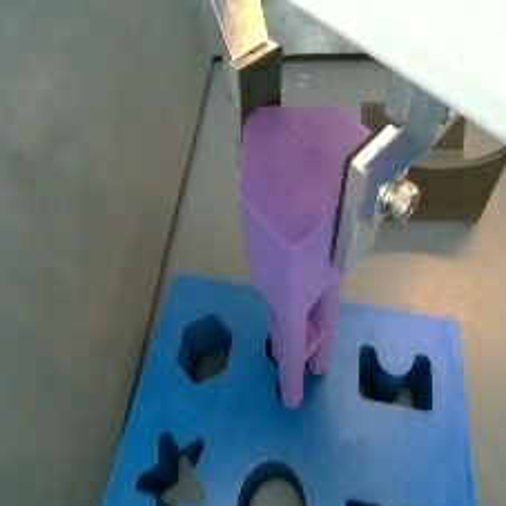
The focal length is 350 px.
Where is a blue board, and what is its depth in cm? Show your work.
Pixel: (351, 446)
Edge pixels: (130, 414), (464, 414)
Size in pixels = 464 - 130 = 334 px
True size ≈ 23.1 cm
Distance = focal length * true size / size in pixels = 350 * 23.1 / 334 = 24.2 cm
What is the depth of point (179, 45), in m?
0.457
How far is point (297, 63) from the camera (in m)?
0.506
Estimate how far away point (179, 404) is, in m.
0.246
